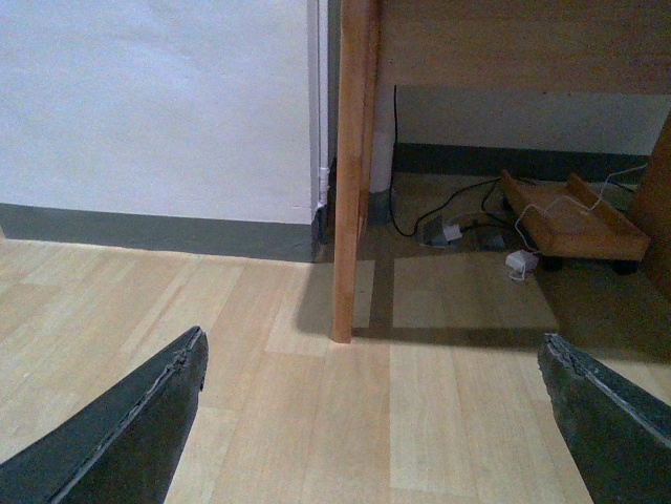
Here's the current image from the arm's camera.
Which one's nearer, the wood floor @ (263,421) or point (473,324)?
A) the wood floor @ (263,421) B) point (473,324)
A)
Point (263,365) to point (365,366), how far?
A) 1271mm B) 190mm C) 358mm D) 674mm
B)
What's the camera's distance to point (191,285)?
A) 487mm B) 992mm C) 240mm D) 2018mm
B)
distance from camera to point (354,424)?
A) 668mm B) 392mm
A)
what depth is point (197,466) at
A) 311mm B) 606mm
B)
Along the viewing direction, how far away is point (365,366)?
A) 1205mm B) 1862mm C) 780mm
C)
